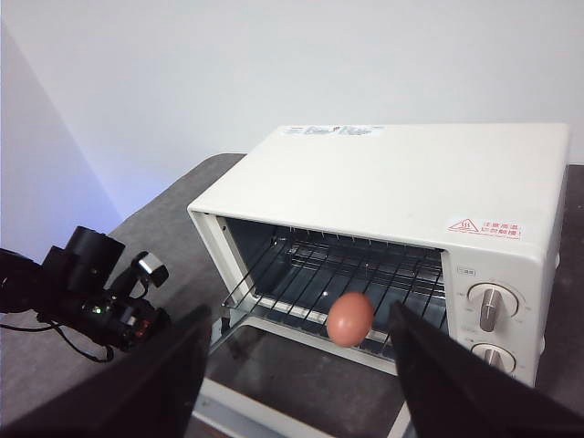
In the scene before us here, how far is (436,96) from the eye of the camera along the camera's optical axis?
0.71m

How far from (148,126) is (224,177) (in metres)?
0.69

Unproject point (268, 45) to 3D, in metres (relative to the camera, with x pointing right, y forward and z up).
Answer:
(-0.059, 0.799, 0.335)

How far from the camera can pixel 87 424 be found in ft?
0.22

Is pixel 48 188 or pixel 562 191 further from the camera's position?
pixel 48 188

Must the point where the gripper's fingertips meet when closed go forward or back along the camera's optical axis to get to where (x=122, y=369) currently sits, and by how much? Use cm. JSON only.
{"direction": "back", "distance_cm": 3.9}

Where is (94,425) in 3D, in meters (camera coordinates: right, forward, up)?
(-0.033, 0.067, -0.034)

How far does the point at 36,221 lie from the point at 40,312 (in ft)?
3.03

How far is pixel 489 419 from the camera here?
6.9cm

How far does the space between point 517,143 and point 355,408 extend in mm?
318

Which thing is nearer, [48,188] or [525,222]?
[525,222]

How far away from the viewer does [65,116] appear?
122.2 cm

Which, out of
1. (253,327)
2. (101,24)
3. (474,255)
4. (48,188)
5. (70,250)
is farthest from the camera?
(48,188)

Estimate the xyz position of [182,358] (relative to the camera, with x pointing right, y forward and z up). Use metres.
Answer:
(-0.028, 0.098, -0.033)

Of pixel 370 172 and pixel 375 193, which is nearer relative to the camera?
pixel 375 193

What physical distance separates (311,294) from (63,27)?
0.94 metres

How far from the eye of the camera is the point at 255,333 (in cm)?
56.0

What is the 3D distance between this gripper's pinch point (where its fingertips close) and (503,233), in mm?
242

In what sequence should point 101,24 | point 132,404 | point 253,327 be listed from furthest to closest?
point 101,24 > point 253,327 > point 132,404

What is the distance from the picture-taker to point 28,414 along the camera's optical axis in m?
0.07

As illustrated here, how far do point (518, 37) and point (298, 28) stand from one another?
1.187ft

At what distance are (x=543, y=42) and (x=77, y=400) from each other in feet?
2.30

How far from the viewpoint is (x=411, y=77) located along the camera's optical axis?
0.71 m

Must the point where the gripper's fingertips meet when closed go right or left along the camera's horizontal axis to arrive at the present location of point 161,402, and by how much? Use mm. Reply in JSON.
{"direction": "left", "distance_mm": 30}

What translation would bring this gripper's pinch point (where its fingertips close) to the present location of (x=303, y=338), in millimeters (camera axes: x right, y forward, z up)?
(4, 408, -126)

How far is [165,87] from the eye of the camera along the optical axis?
989mm

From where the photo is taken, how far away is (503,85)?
0.65 m
